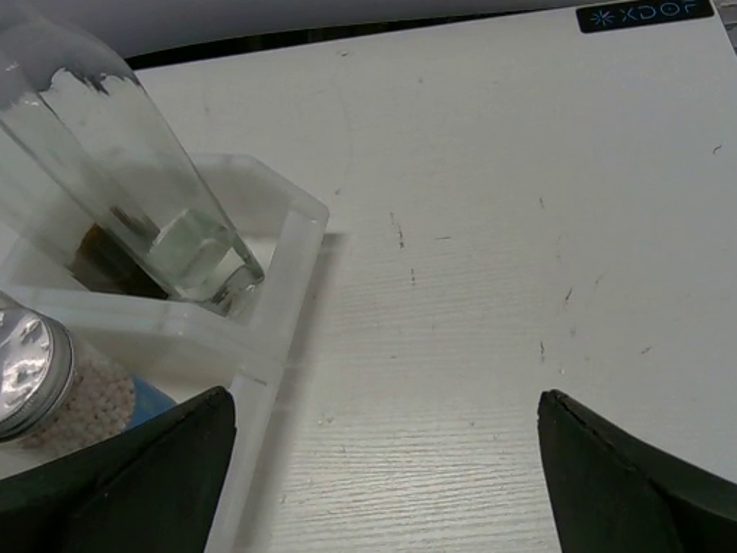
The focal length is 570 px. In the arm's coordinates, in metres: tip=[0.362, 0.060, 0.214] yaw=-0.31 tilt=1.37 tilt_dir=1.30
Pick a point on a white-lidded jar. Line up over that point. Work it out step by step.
White-lidded jar: pixel (36, 395)
Going straight down, the gripper lands at: (451, 527)
Error right in the picture ≈ -0.154 m
Error up in the picture ≈ 0.028 m
Picture right, in the arm's axes = (cos(yaw), sin(yaw)) = (cos(-0.31), sin(-0.31)) = (0.952, -0.305)
Picture up, in the arm's axes = (-sin(yaw), cos(yaw)) = (0.305, 0.952)
Move = error right × picture right + error up × picture up = -0.154 × (0.952, -0.305) + 0.028 × (0.305, 0.952) = (-0.138, 0.074) m
Target = tip + move = (0.362, 0.060) + (-0.138, 0.074) = (0.224, 0.134) m
Length of the move = √((-0.138)² + 0.074²) = 0.157 m
Lined up before moving (within 0.02 m)? 0.157 ≥ 0.02, so no
